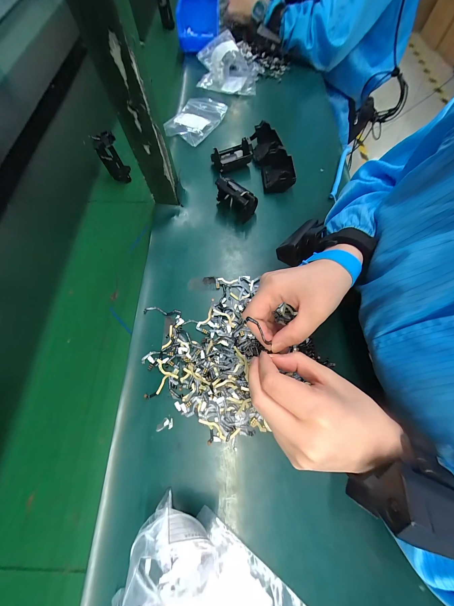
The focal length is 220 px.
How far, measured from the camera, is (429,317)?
18.7cm

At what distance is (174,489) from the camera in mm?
241

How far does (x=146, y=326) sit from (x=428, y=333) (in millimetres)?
312

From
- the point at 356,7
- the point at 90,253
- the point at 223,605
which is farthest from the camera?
the point at 356,7

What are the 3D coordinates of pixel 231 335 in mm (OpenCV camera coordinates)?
(7, 44, 299)

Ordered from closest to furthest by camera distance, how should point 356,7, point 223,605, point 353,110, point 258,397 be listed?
point 258,397, point 223,605, point 356,7, point 353,110

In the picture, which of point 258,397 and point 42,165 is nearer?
point 258,397

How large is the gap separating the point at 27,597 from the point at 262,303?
14.76 inches

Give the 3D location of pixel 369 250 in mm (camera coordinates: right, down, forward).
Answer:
(148, -54, 227)

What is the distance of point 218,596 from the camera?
0.21 meters

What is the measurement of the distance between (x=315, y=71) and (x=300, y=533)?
925mm

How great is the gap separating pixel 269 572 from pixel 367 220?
0.38m

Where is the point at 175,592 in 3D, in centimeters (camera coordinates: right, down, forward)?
(-4.7, 26.7, 20.2)

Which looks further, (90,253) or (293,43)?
(293,43)

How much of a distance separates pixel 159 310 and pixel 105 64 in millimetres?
272

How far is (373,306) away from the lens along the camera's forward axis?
22.7cm

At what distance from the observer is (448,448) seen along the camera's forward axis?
16.5 cm

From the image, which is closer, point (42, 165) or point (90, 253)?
point (90, 253)

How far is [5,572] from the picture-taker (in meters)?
0.23

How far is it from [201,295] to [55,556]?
32.9 cm

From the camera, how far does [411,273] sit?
18.8 centimetres

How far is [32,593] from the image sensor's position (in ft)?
0.72

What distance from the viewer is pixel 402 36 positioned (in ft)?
2.02
